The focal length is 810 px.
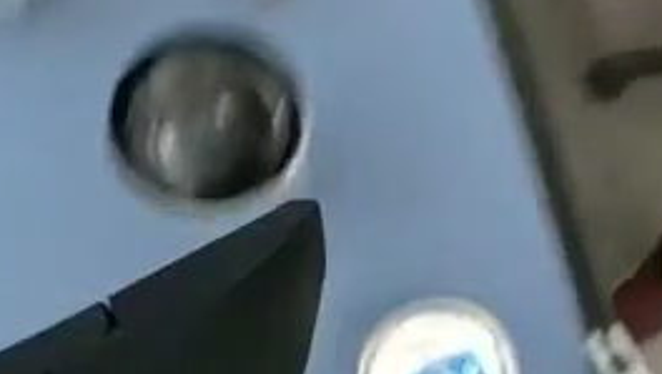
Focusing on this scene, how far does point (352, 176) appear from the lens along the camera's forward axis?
0.40 m

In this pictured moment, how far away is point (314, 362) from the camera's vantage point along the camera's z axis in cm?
39.0

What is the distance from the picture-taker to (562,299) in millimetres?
401

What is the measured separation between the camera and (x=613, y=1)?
1.19 metres

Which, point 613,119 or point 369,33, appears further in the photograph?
point 613,119

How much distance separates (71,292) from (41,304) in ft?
0.04

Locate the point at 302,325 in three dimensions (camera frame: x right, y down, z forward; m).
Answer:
(-0.003, 0.016, 0.102)

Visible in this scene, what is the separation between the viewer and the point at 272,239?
0.10 m

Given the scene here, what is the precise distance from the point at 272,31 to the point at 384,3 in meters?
0.06

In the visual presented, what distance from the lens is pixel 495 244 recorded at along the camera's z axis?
0.40m

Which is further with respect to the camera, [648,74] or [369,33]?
[648,74]

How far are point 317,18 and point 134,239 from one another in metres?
0.13

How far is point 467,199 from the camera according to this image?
0.40 m

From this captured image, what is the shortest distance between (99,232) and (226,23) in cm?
11.0

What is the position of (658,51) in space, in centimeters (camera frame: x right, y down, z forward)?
(50.3, -20.7, 118.1)

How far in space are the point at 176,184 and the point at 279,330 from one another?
157 mm

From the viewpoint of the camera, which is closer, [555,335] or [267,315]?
[267,315]

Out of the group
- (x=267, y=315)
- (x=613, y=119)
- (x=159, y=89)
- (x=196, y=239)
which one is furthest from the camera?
(x=613, y=119)

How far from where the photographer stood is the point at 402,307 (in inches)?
15.53

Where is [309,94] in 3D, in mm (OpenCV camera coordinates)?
(-9, -45, 402)

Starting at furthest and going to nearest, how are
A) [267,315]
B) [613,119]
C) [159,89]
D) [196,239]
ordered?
1. [613,119]
2. [196,239]
3. [159,89]
4. [267,315]

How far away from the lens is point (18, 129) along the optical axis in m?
0.39

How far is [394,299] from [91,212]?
14.0 centimetres
